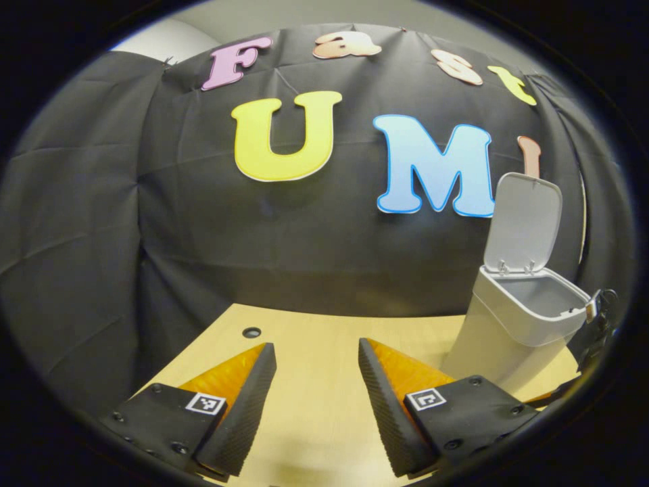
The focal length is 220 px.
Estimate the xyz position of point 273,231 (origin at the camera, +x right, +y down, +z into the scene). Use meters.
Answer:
(-0.145, -0.039, 0.602)

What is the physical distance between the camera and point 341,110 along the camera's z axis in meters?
0.497

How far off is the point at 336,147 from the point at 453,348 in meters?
0.614

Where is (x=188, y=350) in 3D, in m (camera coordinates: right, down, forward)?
(-0.373, 0.338, 0.444)

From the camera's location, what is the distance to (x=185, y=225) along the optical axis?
0.630 meters

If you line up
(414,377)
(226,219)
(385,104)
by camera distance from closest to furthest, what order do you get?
1. (414,377)
2. (385,104)
3. (226,219)

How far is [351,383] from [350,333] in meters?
0.208

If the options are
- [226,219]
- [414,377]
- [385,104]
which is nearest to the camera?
[414,377]

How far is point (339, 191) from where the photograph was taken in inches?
22.00

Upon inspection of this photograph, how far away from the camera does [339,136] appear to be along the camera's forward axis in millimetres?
520

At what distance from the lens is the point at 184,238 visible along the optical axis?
2.106 ft

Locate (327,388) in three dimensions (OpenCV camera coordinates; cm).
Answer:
(1.1, 36.6, 38.1)

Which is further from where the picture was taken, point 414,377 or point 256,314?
point 256,314

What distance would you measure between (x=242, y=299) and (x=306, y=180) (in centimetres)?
48.7

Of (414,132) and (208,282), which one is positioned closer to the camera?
(414,132)

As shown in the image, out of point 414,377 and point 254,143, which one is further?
point 254,143

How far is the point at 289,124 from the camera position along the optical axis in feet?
1.712

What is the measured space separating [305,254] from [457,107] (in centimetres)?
70.1

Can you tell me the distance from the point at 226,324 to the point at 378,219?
1.939 ft

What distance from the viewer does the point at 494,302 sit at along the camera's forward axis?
232 mm

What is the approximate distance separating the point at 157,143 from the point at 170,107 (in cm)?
18.7

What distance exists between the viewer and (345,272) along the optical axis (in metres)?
0.612

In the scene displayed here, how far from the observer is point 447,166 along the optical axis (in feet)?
1.599
